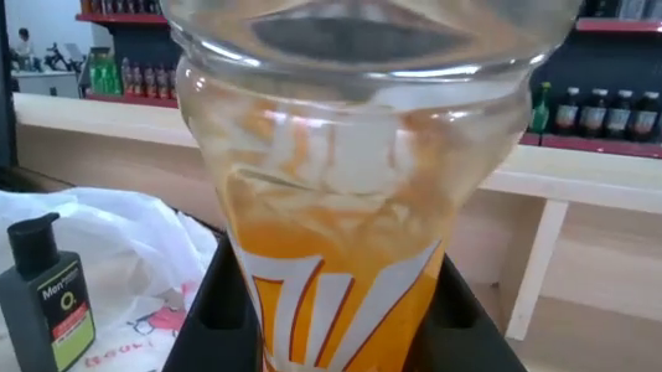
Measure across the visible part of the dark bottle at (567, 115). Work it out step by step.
Physical size ≈ 17.0 cm
Edges: (567, 91), (567, 134)
Size in the image = 134 − 91 = 43 px
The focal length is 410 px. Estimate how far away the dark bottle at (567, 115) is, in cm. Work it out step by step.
Depth = focal length × physical size / size in the image = 410 × 17.0 / 43 = 162.1 cm
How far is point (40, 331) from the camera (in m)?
0.324
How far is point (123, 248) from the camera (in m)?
0.435
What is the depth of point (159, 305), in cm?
44.2
